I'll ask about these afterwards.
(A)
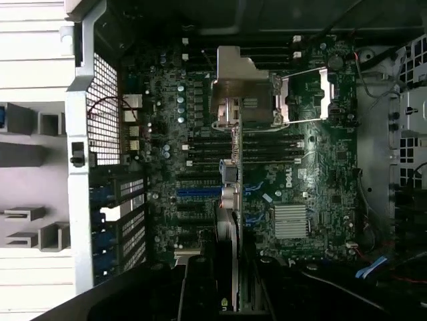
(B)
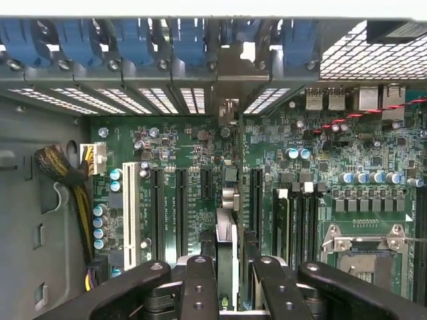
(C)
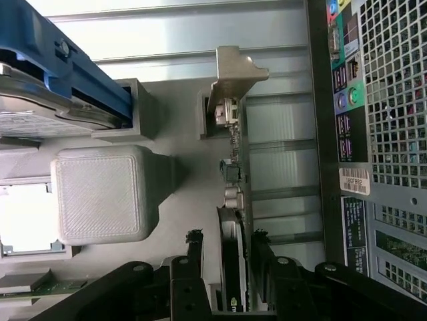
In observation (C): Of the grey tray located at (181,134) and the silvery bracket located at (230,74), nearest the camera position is the silvery bracket.
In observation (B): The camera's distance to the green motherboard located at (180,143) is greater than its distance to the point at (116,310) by 13.6cm.
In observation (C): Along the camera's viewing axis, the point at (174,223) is 21.6cm out.
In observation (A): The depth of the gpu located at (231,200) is 15.4cm.
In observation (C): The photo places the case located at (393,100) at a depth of 14.3cm.
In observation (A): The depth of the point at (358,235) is 35.3cm.
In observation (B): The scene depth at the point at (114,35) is 10.2cm.
